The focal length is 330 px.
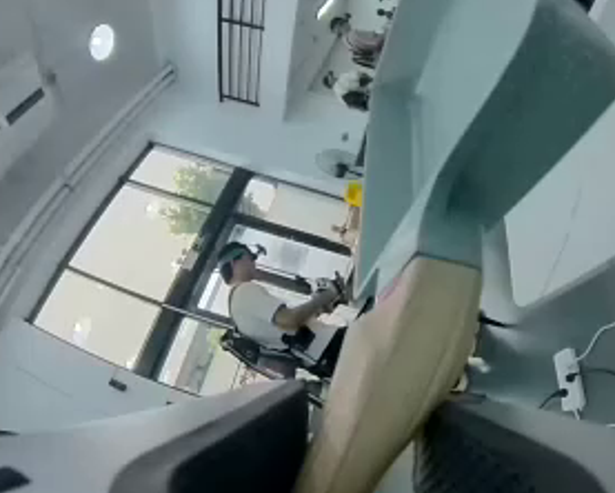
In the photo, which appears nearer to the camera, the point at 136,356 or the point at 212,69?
the point at 136,356

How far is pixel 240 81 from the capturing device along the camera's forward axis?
17.925 feet

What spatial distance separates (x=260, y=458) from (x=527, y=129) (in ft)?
0.353

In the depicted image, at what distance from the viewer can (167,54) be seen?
5.266 m

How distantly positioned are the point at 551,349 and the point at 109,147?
5.865m

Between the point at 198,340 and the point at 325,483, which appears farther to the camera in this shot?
the point at 198,340

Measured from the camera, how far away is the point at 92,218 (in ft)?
15.598

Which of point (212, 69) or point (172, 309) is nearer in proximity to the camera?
point (172, 309)

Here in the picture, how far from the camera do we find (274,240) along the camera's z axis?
4.971 metres

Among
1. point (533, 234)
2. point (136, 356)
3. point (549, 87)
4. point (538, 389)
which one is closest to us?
point (549, 87)

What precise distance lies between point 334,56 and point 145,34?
10.758 feet

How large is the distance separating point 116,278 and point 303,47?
4.470 meters

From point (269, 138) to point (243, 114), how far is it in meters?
0.805

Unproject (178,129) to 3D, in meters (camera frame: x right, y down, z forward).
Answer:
(-2.270, -1.972, 5.525)

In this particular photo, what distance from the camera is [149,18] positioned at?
15.280 feet

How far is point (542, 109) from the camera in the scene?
0.208ft

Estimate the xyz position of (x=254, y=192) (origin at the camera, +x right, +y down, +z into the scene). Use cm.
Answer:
(-86.4, -86.2, 534.4)

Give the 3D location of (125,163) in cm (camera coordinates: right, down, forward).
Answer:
(-305.7, -132.5, 525.3)

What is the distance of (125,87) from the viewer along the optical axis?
4.982 meters

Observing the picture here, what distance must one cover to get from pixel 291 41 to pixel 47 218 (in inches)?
169.26

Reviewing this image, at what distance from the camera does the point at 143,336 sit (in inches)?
159.50

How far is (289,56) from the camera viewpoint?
484.7 centimetres

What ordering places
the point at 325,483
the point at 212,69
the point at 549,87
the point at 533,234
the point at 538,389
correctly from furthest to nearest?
the point at 212,69 > the point at 538,389 > the point at 533,234 > the point at 325,483 > the point at 549,87
